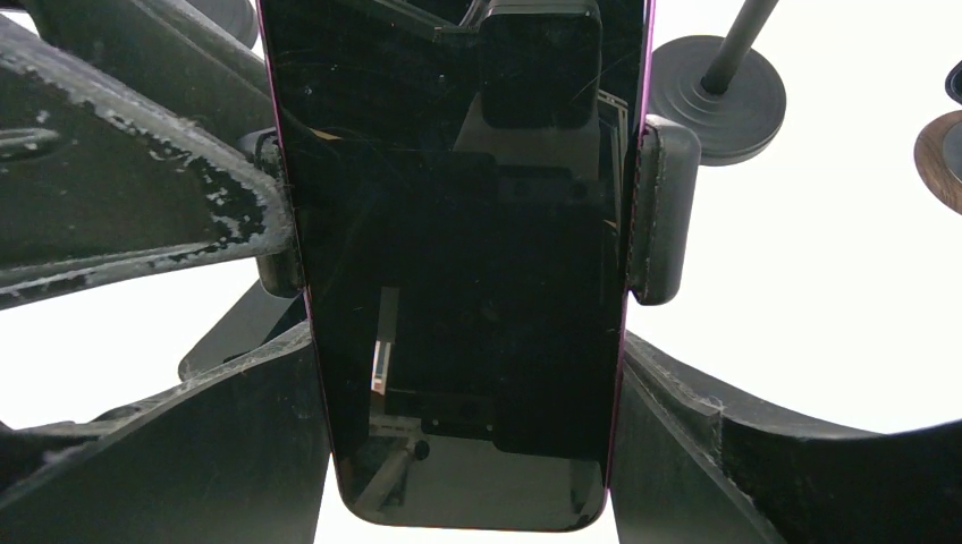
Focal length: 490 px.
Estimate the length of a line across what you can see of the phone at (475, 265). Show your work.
Actual span ≈ 6.7 cm
Endpoints: (302, 265), (626, 265)
Span in the image = 626 − 302 = 324 px
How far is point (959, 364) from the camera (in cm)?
29.9
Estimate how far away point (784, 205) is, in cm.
34.2
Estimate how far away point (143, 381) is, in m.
0.316
